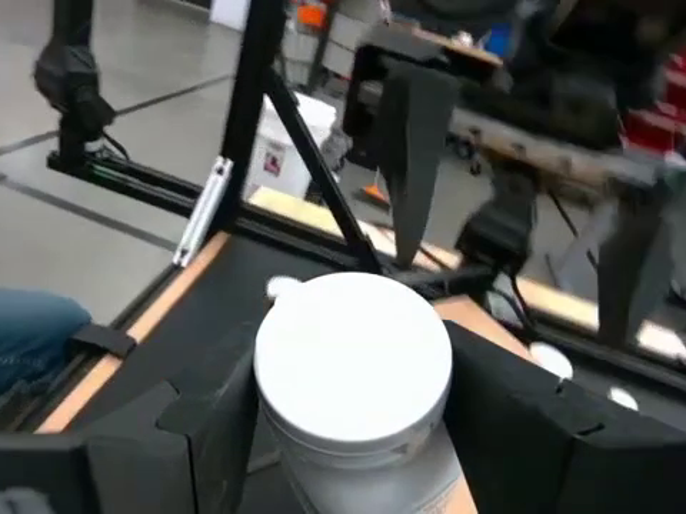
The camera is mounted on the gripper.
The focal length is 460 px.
point x=187, y=270 range from camera:
21.6 inches
nearest to cam (point x=206, y=324|point x=670, y=56):
Point x=670, y=56
point x=646, y=484 camera range:
2.0 inches
further back: point x=200, y=103 or point x=9, y=196:
Point x=200, y=103
point x=49, y=232 depth estimate:
70.6 inches
